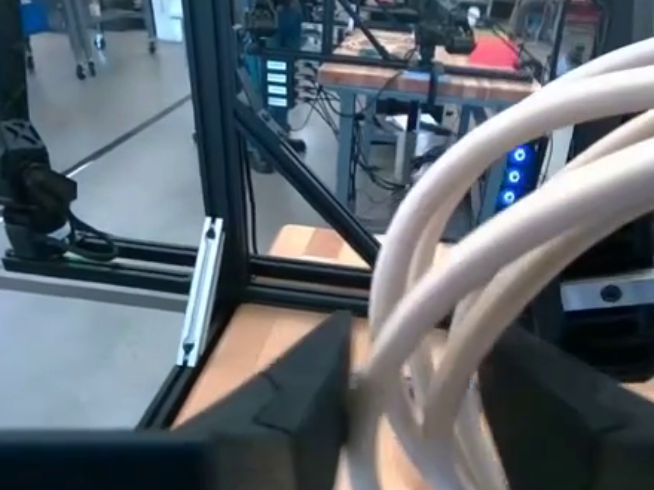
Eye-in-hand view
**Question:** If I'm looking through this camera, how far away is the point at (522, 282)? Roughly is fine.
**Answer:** 3 in

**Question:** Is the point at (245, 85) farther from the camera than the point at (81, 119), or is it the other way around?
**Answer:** the point at (81, 119)

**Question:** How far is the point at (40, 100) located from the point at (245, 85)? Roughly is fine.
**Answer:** 164 in

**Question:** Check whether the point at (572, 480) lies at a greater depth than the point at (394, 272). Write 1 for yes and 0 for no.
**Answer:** 0

